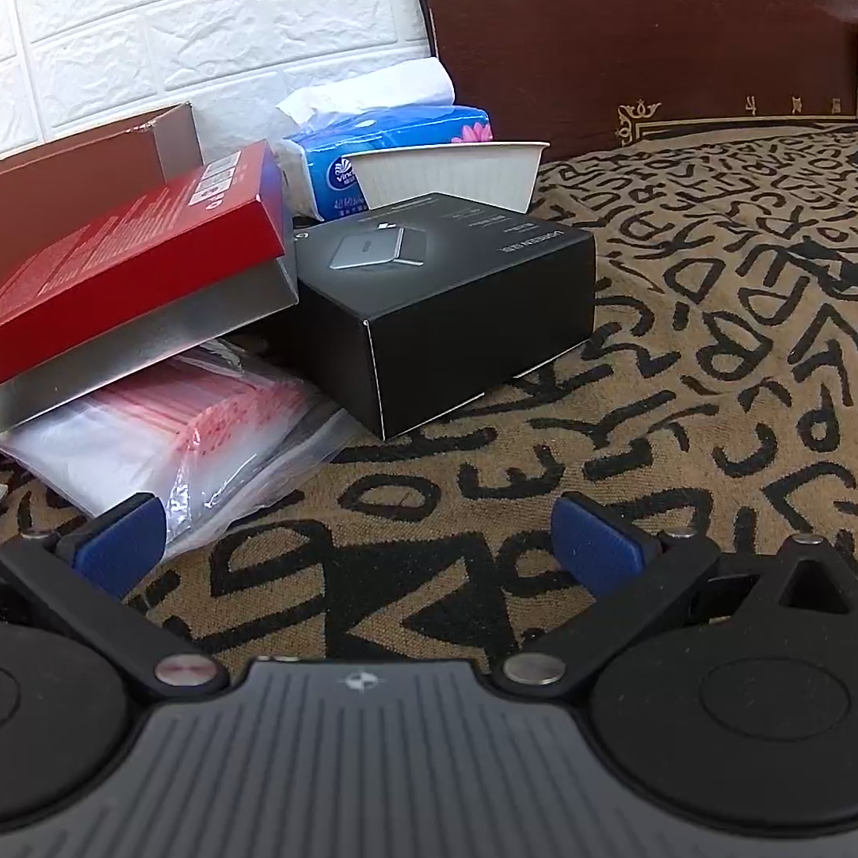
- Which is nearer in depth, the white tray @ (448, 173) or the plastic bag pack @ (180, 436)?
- the plastic bag pack
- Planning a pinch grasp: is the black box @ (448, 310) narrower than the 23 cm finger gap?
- yep
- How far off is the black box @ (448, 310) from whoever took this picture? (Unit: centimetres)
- 17.7 cm
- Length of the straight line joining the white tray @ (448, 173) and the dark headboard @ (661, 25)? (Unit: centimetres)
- 31.1 cm
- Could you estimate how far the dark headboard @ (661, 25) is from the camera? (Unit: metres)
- 0.413 m
